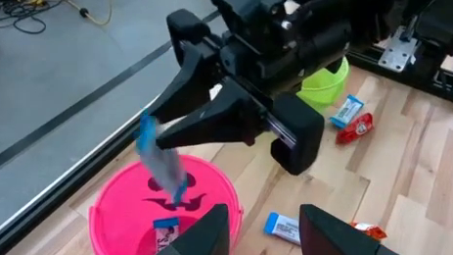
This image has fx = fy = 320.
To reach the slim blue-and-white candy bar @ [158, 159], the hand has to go left.
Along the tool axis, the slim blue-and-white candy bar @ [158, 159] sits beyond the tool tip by 15.0 cm.
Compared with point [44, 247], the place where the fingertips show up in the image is higher.
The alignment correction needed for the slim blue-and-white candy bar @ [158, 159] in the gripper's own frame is 7.5 cm left and 3.2 cm down.
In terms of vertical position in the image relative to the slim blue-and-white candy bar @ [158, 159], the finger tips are further down.
